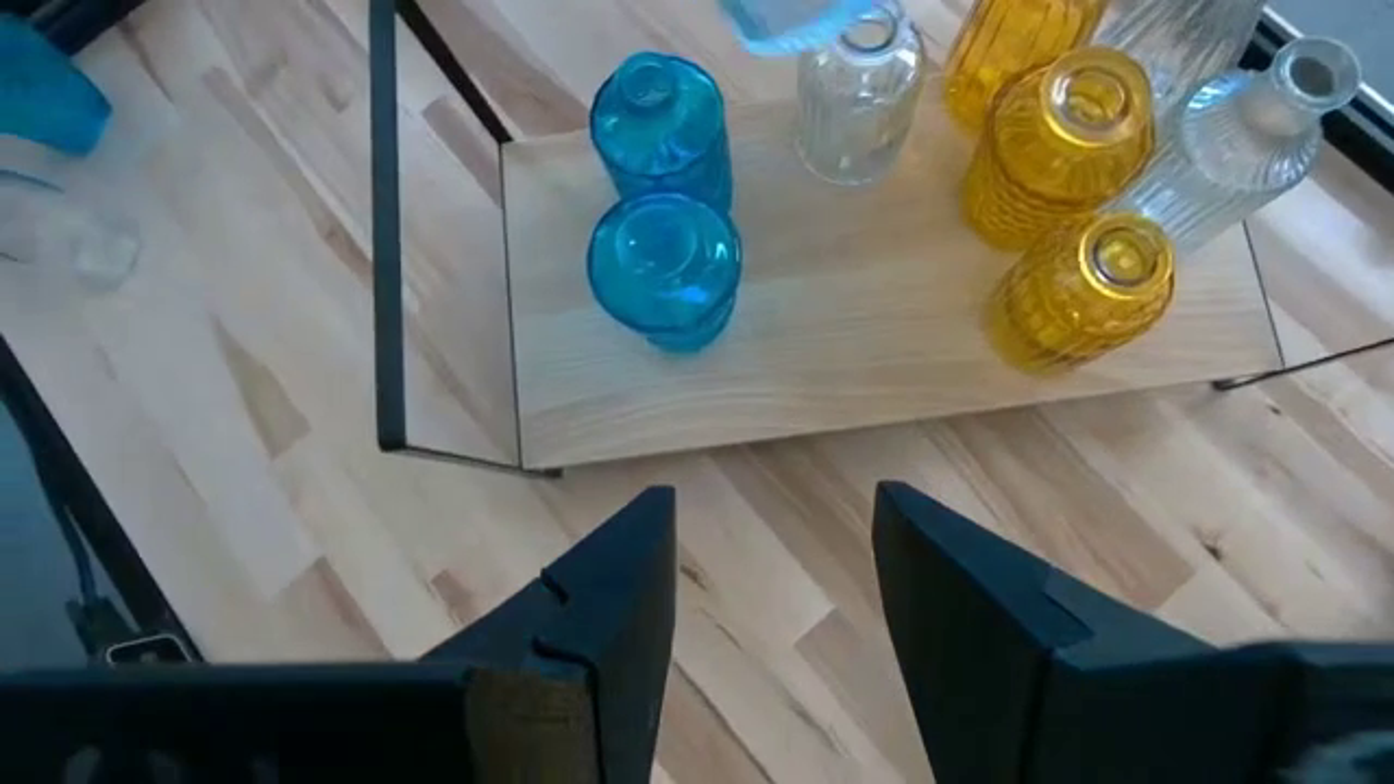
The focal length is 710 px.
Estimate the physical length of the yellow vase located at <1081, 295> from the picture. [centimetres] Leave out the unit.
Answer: 9.7
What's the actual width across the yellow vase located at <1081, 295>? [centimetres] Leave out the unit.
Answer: 5.6
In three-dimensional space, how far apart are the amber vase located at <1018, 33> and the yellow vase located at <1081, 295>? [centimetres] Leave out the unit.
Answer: 13.5
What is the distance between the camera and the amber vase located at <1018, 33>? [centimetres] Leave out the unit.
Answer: 33.0
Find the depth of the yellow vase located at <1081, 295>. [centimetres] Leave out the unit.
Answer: 29.1
